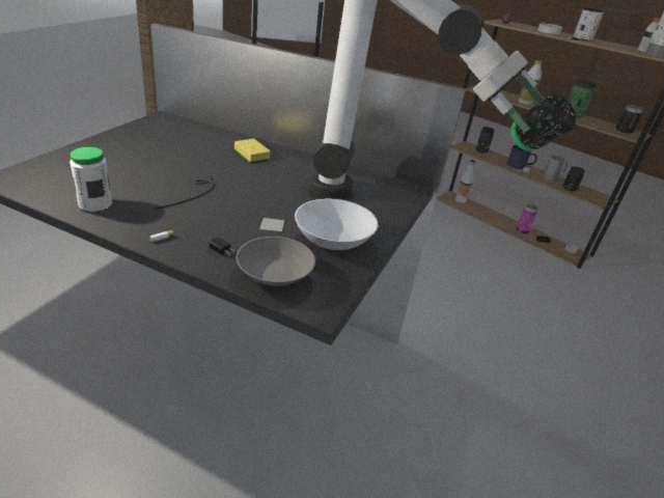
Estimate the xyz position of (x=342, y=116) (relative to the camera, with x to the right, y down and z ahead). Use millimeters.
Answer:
(26, -321, 1210)

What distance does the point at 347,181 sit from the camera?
1.338 m

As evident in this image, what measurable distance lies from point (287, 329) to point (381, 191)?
654mm

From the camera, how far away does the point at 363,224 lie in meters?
1.171

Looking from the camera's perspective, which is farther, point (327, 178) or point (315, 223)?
point (327, 178)

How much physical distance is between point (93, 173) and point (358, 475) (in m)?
1.013

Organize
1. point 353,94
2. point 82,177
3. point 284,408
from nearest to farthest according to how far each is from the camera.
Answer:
point 82,177, point 353,94, point 284,408

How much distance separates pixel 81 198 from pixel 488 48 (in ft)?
3.177

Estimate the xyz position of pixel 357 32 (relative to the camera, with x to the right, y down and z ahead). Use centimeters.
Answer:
(5.5, -47.8, 110.3)

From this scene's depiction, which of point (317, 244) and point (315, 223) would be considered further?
point (315, 223)

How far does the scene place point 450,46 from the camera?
43.95 inches

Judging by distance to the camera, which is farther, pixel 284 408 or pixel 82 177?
pixel 284 408

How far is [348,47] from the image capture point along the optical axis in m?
1.123

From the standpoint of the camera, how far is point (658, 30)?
1.887 m

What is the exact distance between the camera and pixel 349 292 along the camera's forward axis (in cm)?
99.7

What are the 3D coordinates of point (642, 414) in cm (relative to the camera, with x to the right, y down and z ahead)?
(98.6, 52.7, 165.1)

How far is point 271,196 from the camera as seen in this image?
1291mm

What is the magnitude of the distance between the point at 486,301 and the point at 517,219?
2.637 ft

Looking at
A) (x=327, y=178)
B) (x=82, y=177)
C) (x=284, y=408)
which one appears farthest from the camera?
(x=284, y=408)

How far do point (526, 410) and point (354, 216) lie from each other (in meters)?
0.903

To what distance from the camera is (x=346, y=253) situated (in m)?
1.110

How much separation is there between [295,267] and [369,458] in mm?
667

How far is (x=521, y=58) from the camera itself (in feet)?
3.762
